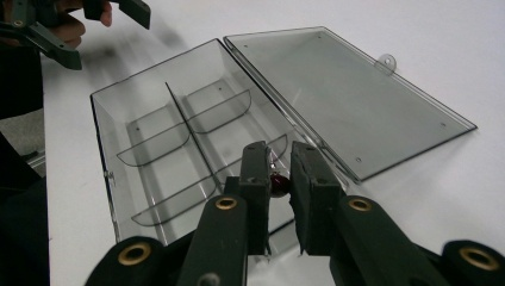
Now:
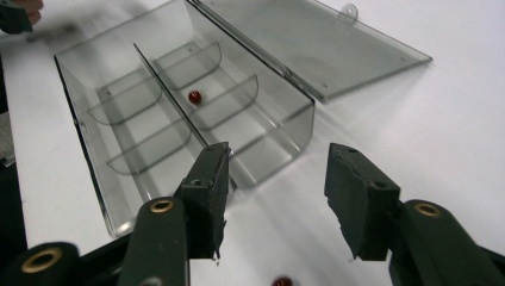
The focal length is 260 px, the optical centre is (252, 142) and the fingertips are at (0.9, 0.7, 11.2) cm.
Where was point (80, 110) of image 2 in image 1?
[109, 154]
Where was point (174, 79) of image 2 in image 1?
[203, 122]
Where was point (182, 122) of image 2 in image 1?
[209, 178]
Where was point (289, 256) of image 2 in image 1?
out of view
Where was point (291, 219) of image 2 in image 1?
out of view
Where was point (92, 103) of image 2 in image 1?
[121, 140]
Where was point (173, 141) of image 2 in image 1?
[198, 194]
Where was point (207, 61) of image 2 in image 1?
[237, 105]
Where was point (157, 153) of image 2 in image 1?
[182, 205]
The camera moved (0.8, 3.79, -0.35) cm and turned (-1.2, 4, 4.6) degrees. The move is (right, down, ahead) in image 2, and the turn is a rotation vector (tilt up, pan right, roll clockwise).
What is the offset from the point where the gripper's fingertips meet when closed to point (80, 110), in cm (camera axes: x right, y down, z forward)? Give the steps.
In image 1: (109, 154)
Lens distortion: small
Without the rotation = (109, 154) rotated by (1.2, -4, -4.6) degrees = (86, 162)
Parallax in y = 162 − 110 = 52 px
Pixels from centre = 162 − 142 = 20 px
Depth = (focal length × move down − pixels from centre × move ahead) ÷ parallax = (260 × 3.79 − 20 × (-0.35)) ÷ 52 = (985.4 − (-7)) ÷ 52 = 992.4 ÷ 52 = 19.1 cm
Right of the camera ≈ -12.8 cm
Down from the camera ≈ -2.4 cm
From the fingertips = (right, down, depth) − fingertips = (-12.8, -2.4, 19.1) − (0.9, 0.7, 11.2) = (-13.7, -3.1, 7.9) cm
Is that point where the fingertips would close? no
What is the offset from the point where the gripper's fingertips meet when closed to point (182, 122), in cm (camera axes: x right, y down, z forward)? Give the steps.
In image 1: (209, 178)
Lens distortion: small
Without the rotation = (209, 178) rotated by (1.2, -4, -4.6) degrees = (193, 177)
Parallax in y = 177 − 122 = 55 px
Pixels from centre = 177 − 142 = 35 px
Depth = (focal length × move down − pixels from centre × move ahead) ÷ parallax = (260 × 3.79 − 35 × (-0.35)) ÷ 55 = (985.4 − (-12.25)) ÷ 55 = 997.65 ÷ 55 = 18.1 cm
Right of the camera = (x − centre x) × depth ÷ focal length = (182 − 252) × 18.1 ÷ 260 = -4.9 cm
Down from the camera = (y − centre y) × depth ÷ focal length = (122 − 142) × 18.1 ÷ 260 = -1.4 cm
From the fingertips = (right, down, depth) − fingertips = (-4.9, -1.4, 18.1) − (0.9, 0.7, 11.2) = (-5.8, -2.1, 6.9) cm
Is that point where the fingertips would close? no
